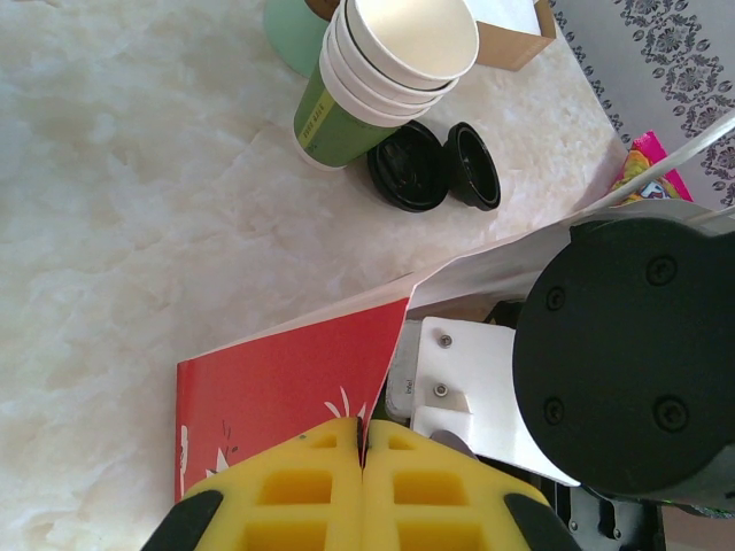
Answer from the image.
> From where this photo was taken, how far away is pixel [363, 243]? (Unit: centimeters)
39.8
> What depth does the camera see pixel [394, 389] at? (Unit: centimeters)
18.1
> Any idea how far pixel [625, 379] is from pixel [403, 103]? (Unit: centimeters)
24.2
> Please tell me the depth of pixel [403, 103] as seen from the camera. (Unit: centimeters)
28.8
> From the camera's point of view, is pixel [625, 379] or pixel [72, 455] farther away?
pixel [72, 455]
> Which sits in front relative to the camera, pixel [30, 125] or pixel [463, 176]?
pixel [30, 125]
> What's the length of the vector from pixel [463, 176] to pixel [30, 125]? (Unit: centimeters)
33.6
